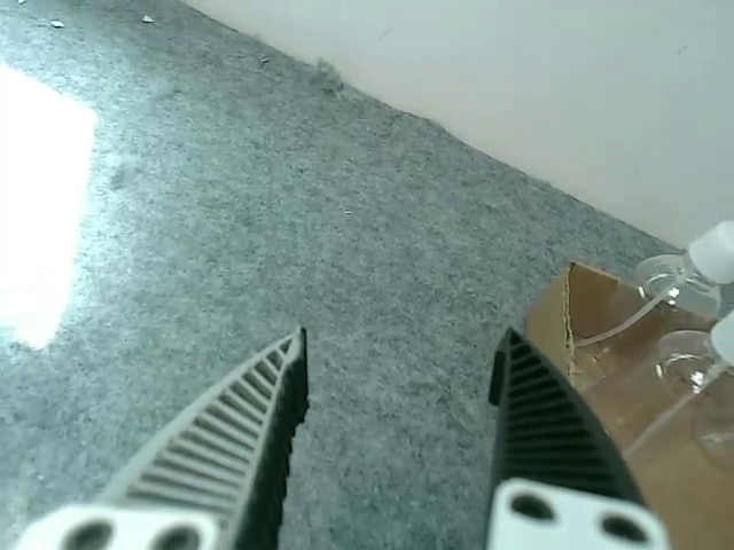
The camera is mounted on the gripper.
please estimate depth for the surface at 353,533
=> 22.8 centimetres
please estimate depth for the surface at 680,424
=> 29.8 centimetres
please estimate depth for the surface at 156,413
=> 23.8 centimetres
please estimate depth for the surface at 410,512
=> 23.6 centimetres
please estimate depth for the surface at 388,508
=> 23.7 centimetres
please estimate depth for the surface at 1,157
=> 31.7 centimetres
